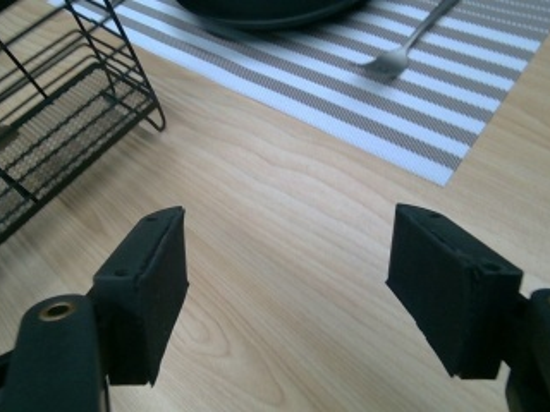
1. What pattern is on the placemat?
Stripes
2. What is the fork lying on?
Placemat
3. What's the distance to the fork at (403, 52) from the camera position? Reply in plain English.
The distance between the lens and the fork at (403, 52) is 11.2 inches.
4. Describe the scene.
A robot gripper's two black fingers hover over a light wood-look surface. A black wire basket stands on the left, and a striped placemat lies at the top. A fork and part of a dark, rounded item rest on the placemat.
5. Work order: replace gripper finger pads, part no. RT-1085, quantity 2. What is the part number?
RT-1085
